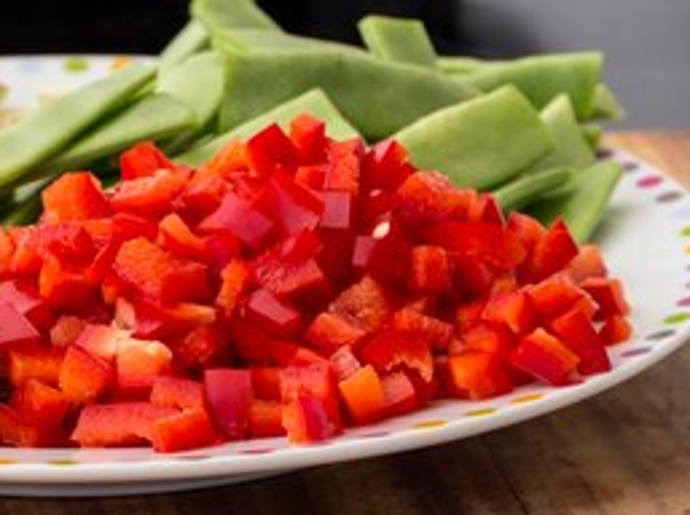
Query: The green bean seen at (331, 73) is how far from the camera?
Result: about 94.8 centimetres
